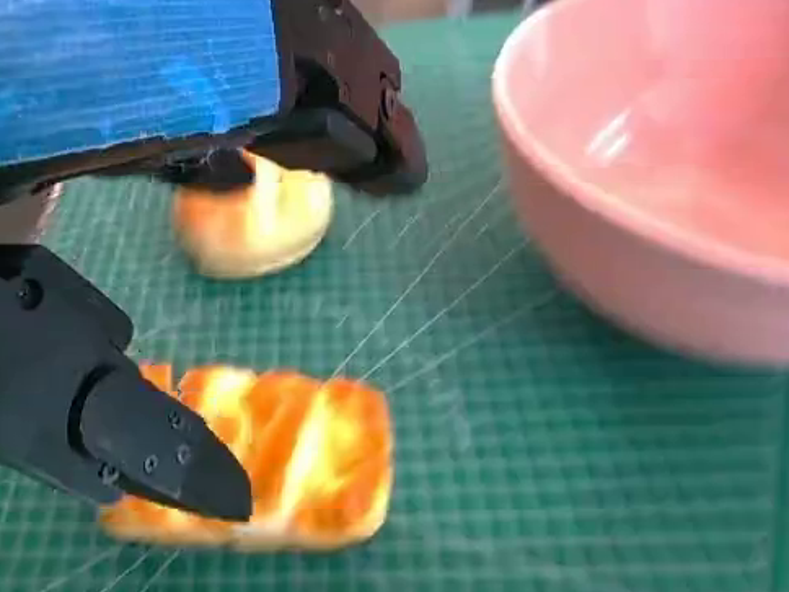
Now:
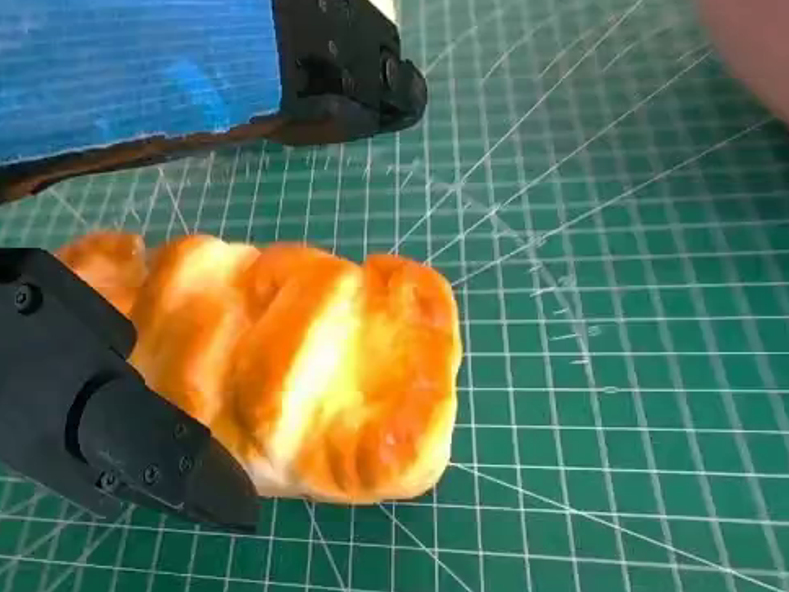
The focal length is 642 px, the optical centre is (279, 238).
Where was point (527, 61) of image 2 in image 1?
[422, 232]
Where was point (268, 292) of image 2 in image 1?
[271, 405]
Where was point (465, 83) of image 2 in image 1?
[380, 248]
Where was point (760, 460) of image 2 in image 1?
[573, 502]
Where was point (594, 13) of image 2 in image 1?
[465, 198]
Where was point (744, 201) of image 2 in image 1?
[561, 334]
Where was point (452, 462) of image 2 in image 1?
[389, 517]
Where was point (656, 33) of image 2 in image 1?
[505, 215]
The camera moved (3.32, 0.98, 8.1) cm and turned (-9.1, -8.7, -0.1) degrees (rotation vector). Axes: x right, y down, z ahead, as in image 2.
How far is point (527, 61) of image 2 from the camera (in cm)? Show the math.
In image 1: (422, 232)
Lens distortion: small
With the camera's turn undone = (422, 232) rotated by (9.1, 8.7, 0.1) degrees = (532, 126)
Disparity in y = 126 - 61 = 65 px
Pixels from centre = 126 - 238 = -112 px
Depth = (focal length * move down - pixels from centre * move ahead) / disparity = (642 * 0.98 - (-112) * 8.1) / 65 = (629.16 - (-907.2)) / 65 = 1536.36 / 65 = 23.6 cm
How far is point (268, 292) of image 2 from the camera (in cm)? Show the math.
In image 1: (271, 405)
Lens distortion: small
With the camera's turn undone = (271, 405) rotated by (9.1, 8.7, 0.1) degrees = (368, 301)
Disparity in x = 368 - 268 = 100 px
Pixels from centre = 368 - 279 = 89 px
Depth = (focal length * move right - pixels from centre * move ahead) / disparity = (642 * 3.32 - 89 * 8.1) / 100 = (2131.44 - 720.9) / 100 = 1410.54 / 100 = 14.1 cm
